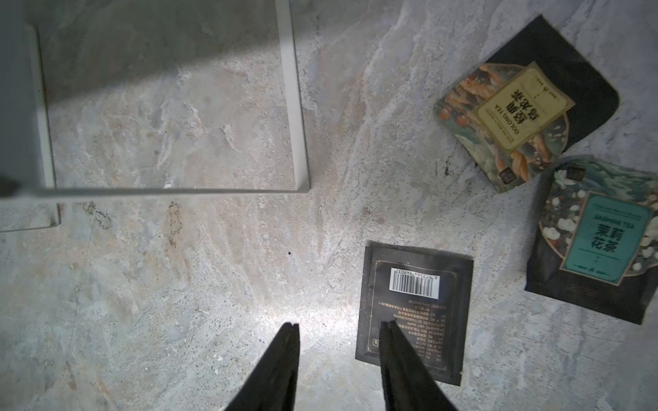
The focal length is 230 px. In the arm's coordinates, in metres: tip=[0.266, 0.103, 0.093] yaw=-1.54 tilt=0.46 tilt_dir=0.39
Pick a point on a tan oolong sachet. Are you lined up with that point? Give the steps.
Tan oolong sachet: at (505, 106)
Where the gripper would land: (356, 266)
Gap right in the picture ≈ 0.100 m
Gap up in the picture ≈ 0.111 m
Picture right, in the arm's axes = (cos(yaw), sin(yaw)) = (cos(-1.54), sin(-1.54)) = (0.031, -1.000)
Picture up, in the arm's axes = (-sin(yaw), cos(yaw)) = (1.000, 0.031)
Move = gap right × picture right + gap up × picture up = 0.100 × (0.031, -1.000) + 0.111 × (1.000, 0.031) = (0.114, -0.097) m
New position = tip + move = (0.266, 0.103) + (0.114, -0.097) = (0.380, 0.006) m
Length of the move = √(0.114² + (-0.097)²) = 0.150 m
Lined up (within 0.02 m)? 0.150 ≥ 0.02, so no
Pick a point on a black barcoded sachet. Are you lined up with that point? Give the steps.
Black barcoded sachet: at (412, 313)
Where the gripper would land: (356, 266)
Gap right in the picture ≈ 0.044 m
Gap up in the picture ≈ -0.031 m
Picture right, in the arm's axes = (cos(yaw), sin(yaw)) = (cos(-1.54), sin(-1.54)) = (0.031, -1.000)
Picture up, in the arm's axes = (-sin(yaw), cos(yaw)) = (1.000, 0.031)
Move = gap right × picture right + gap up × picture up = 0.044 × (0.031, -1.000) + (-0.031) × (1.000, 0.031) = (-0.030, -0.045) m
New position = tip + move = (0.266, 0.103) + (-0.030, -0.045) = (0.236, 0.058) m
Length of the move = √((-0.030)² + (-0.045)²) = 0.054 m
Lined up (within 0.02 m)? 0.054 ≥ 0.02, so no
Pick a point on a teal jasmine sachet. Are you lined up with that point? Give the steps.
Teal jasmine sachet: at (602, 241)
Where the gripper would land: (356, 266)
Gap right in the picture ≈ 0.159 m
Gap up in the picture ≈ 0.027 m
Picture right, in the arm's axes = (cos(yaw), sin(yaw)) = (cos(-1.54), sin(-1.54)) = (0.031, -1.000)
Picture up, in the arm's axes = (-sin(yaw), cos(yaw)) = (1.000, 0.031)
Move = gap right × picture right + gap up × picture up = 0.159 × (0.031, -1.000) + 0.027 × (1.000, 0.031) = (0.032, -0.158) m
New position = tip + move = (0.266, 0.103) + (0.032, -0.158) = (0.298, -0.055) m
Length of the move = √(0.032² + (-0.158)²) = 0.161 m
Lined up (within 0.02 m)? 0.161 ≥ 0.02, so no
